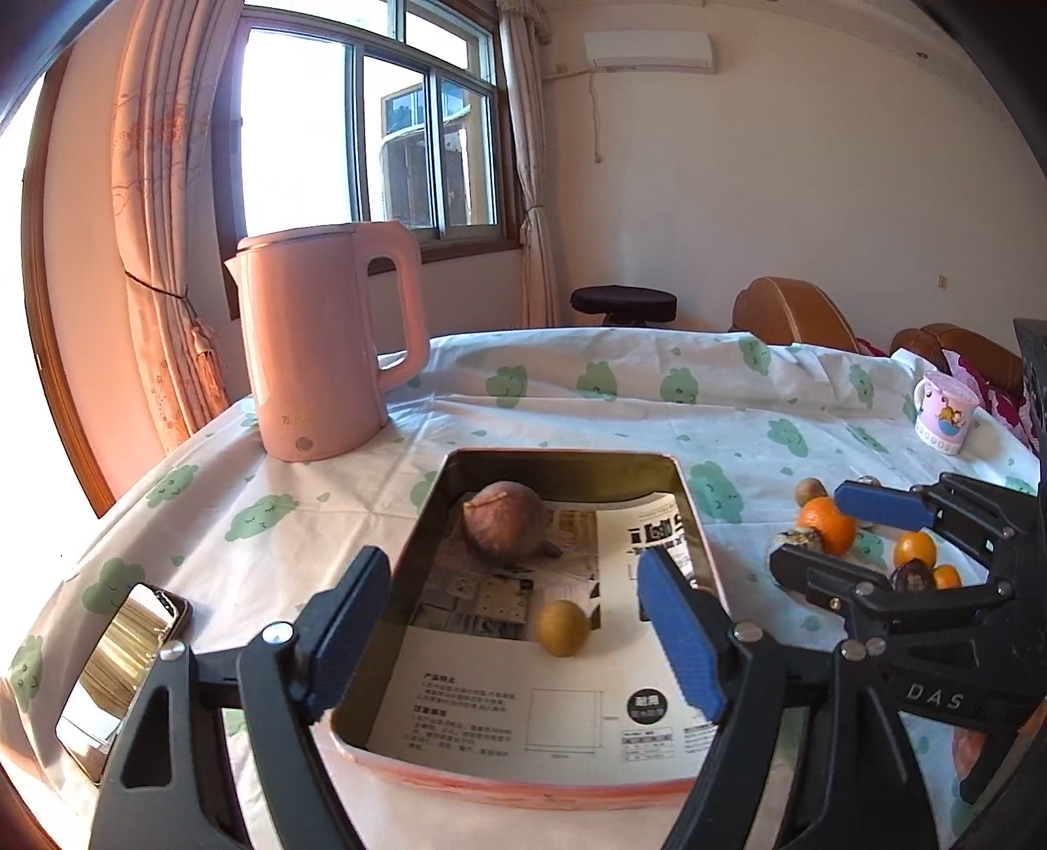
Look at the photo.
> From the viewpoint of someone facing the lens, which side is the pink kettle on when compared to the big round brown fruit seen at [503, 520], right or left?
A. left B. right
B
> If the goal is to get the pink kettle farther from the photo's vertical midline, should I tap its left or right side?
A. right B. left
A
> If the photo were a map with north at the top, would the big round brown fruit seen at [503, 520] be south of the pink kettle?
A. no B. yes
B
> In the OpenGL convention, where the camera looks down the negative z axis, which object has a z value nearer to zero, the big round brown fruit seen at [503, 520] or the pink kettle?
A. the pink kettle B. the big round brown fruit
B
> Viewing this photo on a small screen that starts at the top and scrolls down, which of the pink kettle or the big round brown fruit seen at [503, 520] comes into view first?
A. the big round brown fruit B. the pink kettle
B
